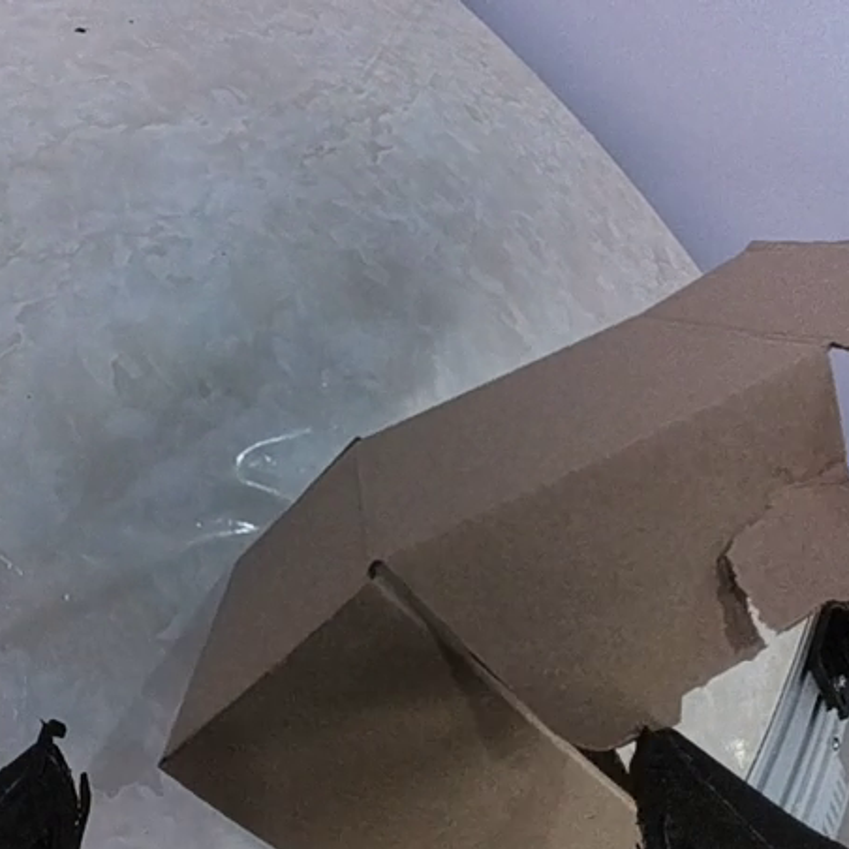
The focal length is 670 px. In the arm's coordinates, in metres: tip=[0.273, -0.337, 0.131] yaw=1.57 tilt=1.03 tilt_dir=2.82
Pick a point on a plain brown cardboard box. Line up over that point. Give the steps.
Plain brown cardboard box: pixel (579, 517)
Going straight down, the gripper lands at: (282, 780)
Offset right in the image ≈ 0.033 m
Offset up in the image ≈ 0.040 m
Image right, in the arm's axes = (cos(yaw), sin(yaw)) = (cos(1.57), sin(1.57)) = (0.001, 1.000)
Image up, in the arm's axes = (-sin(yaw), cos(yaw)) = (-1.000, 0.001)
Move = offset right × image right + offset up × image up = 0.033 × (0.001, 1.000) + 0.040 × (-1.000, 0.001) = (-0.040, 0.033) m
Goal = tip + move = (0.273, -0.337) + (-0.040, 0.033) = (0.233, -0.304) m
Distance to move = √((-0.040)² + 0.033²) = 0.052 m
Lined up already (within 0.02 m)? 0.052 ≥ 0.02, so no
